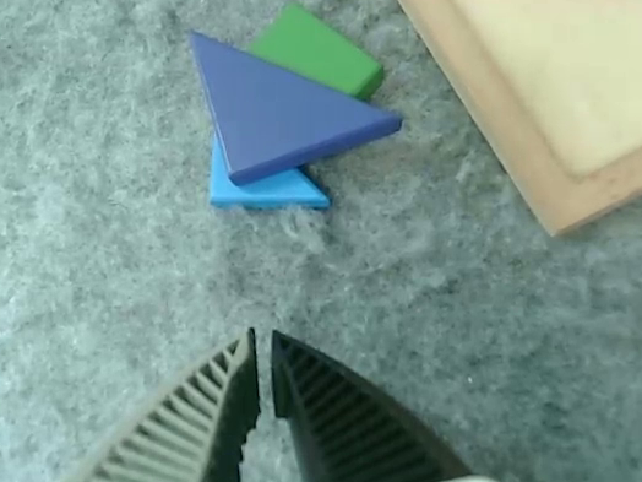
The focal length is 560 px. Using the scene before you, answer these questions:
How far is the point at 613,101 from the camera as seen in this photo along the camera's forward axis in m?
0.15

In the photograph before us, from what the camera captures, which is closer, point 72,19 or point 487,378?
point 487,378

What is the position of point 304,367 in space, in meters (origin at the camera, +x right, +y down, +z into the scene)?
(-0.003, 0.026, 0.115)

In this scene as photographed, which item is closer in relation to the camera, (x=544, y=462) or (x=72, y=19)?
(x=544, y=462)

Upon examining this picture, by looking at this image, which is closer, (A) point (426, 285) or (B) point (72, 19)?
(A) point (426, 285)

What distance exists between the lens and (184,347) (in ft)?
0.51

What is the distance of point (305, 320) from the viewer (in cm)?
15.0

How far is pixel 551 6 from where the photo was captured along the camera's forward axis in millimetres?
154

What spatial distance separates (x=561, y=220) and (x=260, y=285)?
8.0 cm

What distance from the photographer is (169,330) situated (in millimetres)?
156

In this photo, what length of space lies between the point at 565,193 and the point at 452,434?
0.219 ft

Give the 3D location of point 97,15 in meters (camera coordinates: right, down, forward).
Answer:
(-0.074, -0.074, 0.184)

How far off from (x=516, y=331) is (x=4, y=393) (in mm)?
143

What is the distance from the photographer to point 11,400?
0.517ft

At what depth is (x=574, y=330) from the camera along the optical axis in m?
0.14

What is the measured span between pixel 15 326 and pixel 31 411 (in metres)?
0.03

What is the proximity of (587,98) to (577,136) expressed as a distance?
0.43 inches

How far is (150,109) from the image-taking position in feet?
0.56

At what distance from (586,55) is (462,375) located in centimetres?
9.0

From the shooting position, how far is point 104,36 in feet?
0.59

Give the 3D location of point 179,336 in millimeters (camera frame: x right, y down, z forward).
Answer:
(-40, 27, 155)
